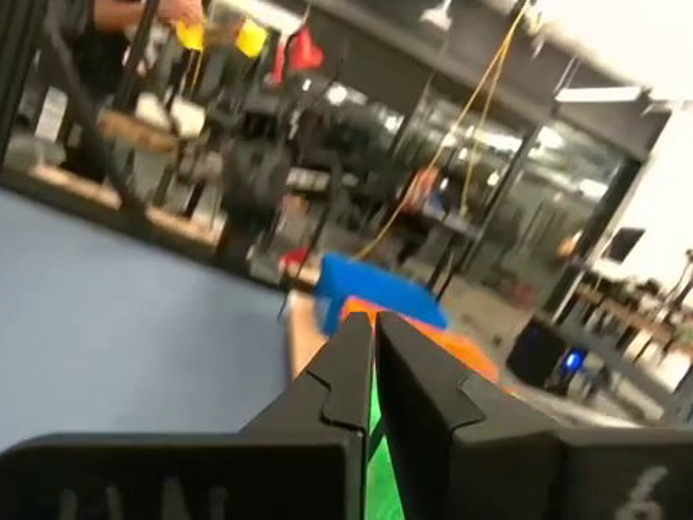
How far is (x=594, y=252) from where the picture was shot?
13.770 feet

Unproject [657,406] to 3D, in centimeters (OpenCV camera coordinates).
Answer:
(187.1, 88.1, 283.6)

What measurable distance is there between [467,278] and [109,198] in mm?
4266

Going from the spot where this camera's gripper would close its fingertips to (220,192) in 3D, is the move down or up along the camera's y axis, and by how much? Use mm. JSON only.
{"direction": "up", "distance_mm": 95}

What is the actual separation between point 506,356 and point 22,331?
379.2 centimetres

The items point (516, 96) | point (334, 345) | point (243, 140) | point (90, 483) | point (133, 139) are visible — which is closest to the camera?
point (90, 483)

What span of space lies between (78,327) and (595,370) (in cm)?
383.0

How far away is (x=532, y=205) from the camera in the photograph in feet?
14.87

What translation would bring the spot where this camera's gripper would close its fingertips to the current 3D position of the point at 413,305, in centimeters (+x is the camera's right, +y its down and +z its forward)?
(8.5, 4.6, 55.1)

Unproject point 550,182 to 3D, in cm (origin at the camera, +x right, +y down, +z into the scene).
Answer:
(193.9, -73.5, 446.8)

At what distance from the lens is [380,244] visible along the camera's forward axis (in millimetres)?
4527

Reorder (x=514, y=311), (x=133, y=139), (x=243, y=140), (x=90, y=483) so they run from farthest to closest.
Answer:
1. (x=514, y=311)
2. (x=133, y=139)
3. (x=243, y=140)
4. (x=90, y=483)

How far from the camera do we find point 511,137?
14.276 feet

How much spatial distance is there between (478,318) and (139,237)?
4.07 meters

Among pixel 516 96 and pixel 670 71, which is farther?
pixel 516 96

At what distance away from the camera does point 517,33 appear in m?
4.13

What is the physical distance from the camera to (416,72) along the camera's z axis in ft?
13.75

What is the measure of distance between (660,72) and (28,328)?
4.65m

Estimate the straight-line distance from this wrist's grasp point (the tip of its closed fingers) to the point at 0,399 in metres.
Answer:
0.33

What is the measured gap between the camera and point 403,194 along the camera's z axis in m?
4.37

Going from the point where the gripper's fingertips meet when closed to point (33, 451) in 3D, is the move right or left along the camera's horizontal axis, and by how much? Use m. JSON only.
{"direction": "left", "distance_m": 0.031}

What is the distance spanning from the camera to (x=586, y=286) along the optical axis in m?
3.87

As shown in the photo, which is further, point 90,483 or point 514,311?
point 514,311

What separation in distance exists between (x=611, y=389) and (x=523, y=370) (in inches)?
24.48

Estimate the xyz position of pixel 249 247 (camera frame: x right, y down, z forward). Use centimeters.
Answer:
(-15.1, -1.9, 72.3)

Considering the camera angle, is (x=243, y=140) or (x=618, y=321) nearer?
(x=243, y=140)

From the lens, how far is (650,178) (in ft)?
13.96
